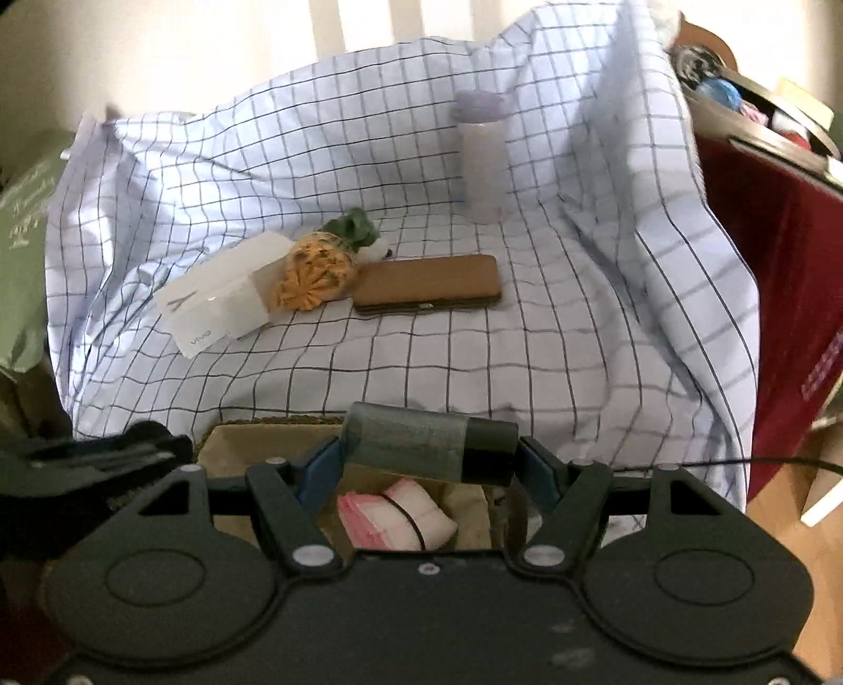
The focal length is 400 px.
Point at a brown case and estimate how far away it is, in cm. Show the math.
Pixel: (430, 285)
Endpoints: (352, 289), (500, 279)
Span in pixels = √((500 − 352)² + (289 − 279)²) = 148 px
Physical span ≈ 15.2 cm
Distance from the camera = focal length × physical span ÷ span in pixels = 400 × 15.2 ÷ 148 = 41.1 cm
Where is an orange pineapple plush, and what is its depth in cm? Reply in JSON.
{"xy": [316, 269], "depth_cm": 39.6}
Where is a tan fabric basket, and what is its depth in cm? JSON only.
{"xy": [264, 443], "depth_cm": 30.8}
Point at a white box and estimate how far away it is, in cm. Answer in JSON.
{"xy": [222, 301], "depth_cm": 35.5}
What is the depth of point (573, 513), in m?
0.067
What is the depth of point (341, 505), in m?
0.275
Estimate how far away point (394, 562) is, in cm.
5.6
